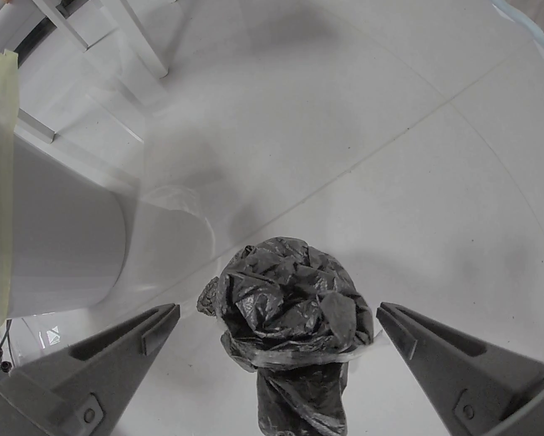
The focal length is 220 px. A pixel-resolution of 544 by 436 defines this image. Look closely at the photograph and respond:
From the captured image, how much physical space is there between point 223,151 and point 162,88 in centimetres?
19.5

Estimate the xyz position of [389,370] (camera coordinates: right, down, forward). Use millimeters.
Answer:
(122, 162, 186)

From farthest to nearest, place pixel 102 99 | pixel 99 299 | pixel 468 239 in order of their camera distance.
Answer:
pixel 102 99
pixel 99 299
pixel 468 239

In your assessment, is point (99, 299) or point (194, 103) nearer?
point (99, 299)

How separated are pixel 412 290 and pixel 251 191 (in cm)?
20.8

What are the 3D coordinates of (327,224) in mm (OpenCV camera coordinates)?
(59, 8, 228)

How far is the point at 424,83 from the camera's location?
244 millimetres

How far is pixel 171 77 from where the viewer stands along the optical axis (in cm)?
31.6

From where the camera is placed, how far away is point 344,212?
0.227 metres

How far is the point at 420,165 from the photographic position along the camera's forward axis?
223mm

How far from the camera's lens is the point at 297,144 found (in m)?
0.252

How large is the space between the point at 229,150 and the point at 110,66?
1.442 feet

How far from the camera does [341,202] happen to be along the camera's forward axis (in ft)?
0.754

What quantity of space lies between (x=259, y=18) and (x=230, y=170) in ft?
1.101

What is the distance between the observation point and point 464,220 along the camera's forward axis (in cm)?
20.2

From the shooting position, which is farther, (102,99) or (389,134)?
(102,99)

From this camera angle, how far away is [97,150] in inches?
12.16

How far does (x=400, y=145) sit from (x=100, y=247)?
14.87 inches

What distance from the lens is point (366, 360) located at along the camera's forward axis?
193 mm

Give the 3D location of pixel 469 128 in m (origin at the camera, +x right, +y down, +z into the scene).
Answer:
(0.278, -0.120, 0.220)

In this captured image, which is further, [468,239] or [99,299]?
[99,299]

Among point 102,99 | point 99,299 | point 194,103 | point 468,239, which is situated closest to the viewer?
point 468,239

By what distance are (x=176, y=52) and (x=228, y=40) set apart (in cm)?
10.9
